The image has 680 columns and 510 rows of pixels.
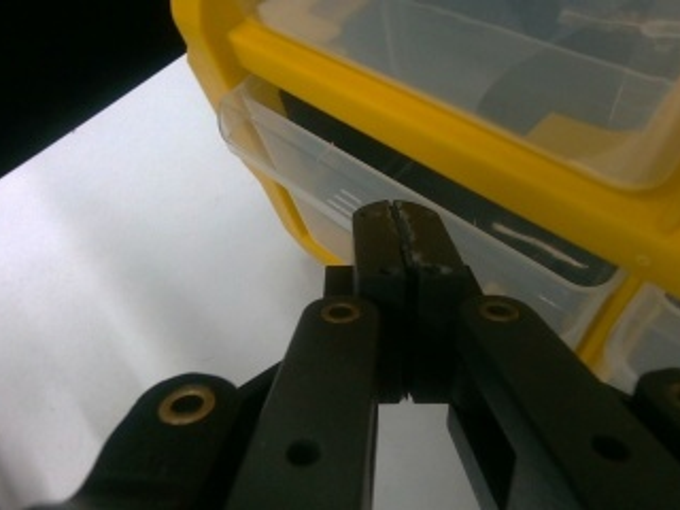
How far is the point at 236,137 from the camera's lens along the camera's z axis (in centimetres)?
15.5

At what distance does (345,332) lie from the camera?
7.2 cm

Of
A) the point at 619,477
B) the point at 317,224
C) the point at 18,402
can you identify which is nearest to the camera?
the point at 619,477

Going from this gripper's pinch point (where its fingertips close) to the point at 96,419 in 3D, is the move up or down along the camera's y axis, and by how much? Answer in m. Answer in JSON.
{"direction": "down", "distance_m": 0.067}

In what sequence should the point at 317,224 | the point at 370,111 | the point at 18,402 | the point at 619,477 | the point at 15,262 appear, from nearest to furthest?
the point at 619,477 → the point at 370,111 → the point at 317,224 → the point at 18,402 → the point at 15,262

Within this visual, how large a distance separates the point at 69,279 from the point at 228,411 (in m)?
0.24

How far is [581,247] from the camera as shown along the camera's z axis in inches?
3.39

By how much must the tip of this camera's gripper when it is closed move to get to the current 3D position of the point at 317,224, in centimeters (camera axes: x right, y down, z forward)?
(-2.2, -1.9, 8.2)

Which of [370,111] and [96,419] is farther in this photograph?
[96,419]

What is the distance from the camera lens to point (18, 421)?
0.22m

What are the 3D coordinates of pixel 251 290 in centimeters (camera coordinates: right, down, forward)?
(-4.3, 1.8, 23.2)

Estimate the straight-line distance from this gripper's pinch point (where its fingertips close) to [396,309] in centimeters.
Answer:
2.7

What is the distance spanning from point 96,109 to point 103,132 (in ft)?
0.21

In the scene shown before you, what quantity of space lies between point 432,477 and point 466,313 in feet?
0.39

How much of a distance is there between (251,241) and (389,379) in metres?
0.17

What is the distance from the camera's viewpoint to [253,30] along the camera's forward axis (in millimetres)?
131

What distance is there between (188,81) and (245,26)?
23.5 centimetres

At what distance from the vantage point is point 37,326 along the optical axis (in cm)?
24.5

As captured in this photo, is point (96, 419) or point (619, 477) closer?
point (619, 477)

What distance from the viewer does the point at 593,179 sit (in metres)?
0.08

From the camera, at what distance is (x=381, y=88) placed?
10.7 centimetres

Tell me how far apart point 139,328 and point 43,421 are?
2.22 inches

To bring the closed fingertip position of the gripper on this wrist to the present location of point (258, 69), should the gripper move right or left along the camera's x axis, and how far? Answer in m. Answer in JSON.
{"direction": "left", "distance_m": 0.037}

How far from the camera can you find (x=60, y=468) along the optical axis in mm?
202

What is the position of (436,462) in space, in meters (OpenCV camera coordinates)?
(0.036, 0.078, 0.171)

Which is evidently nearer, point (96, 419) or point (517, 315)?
point (517, 315)

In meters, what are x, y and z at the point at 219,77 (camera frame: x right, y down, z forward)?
(-0.036, -0.054, 0.142)
